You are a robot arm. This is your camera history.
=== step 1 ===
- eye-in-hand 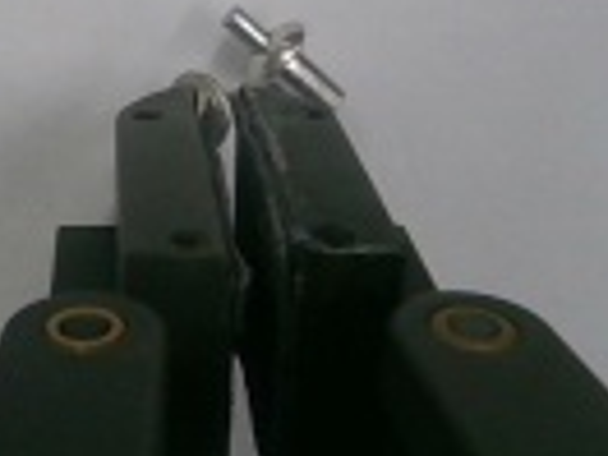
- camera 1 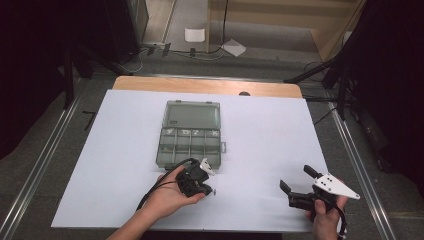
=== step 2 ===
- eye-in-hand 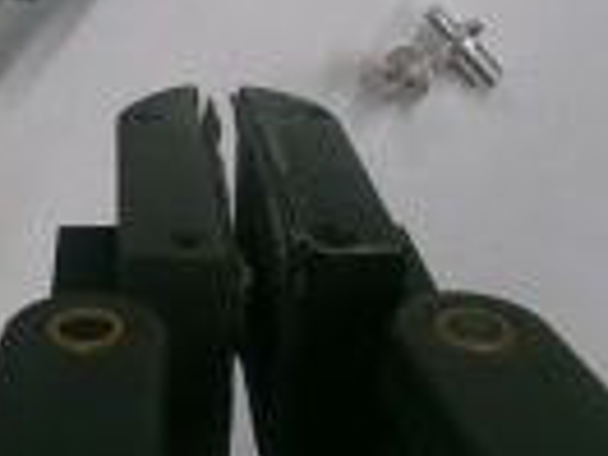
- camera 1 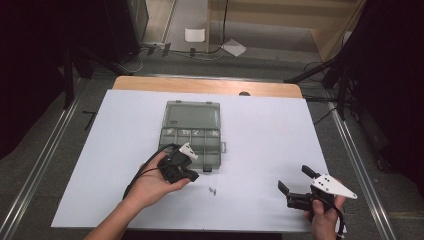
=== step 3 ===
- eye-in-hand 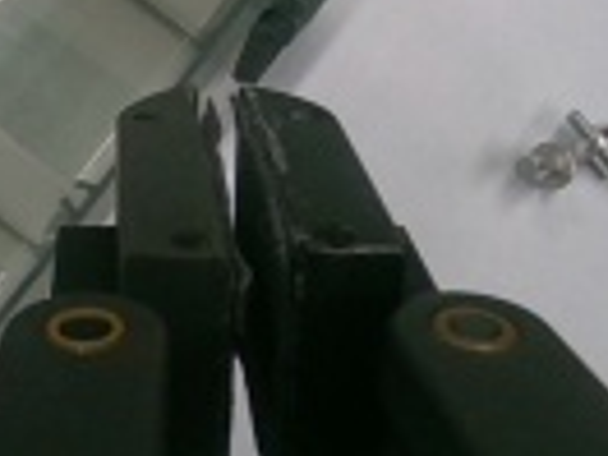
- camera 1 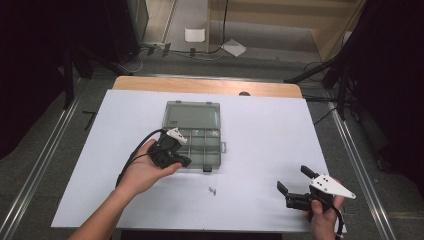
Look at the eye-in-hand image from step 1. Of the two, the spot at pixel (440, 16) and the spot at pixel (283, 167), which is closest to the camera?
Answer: The spot at pixel (283, 167)
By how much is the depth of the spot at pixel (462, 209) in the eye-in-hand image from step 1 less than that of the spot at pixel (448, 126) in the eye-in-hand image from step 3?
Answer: 7.5cm
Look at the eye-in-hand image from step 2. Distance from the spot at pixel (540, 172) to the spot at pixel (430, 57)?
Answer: Approx. 2.7cm
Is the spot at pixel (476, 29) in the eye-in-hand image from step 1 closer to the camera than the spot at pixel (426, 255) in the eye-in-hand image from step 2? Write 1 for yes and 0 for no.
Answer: 1
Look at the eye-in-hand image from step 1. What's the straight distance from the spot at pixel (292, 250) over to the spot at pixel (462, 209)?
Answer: Approx. 5.4cm
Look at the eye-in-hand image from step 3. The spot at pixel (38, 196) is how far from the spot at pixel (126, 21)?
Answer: Approx. 5.3cm
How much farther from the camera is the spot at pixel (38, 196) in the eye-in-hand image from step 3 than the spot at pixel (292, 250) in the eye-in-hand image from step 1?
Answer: 6.2cm
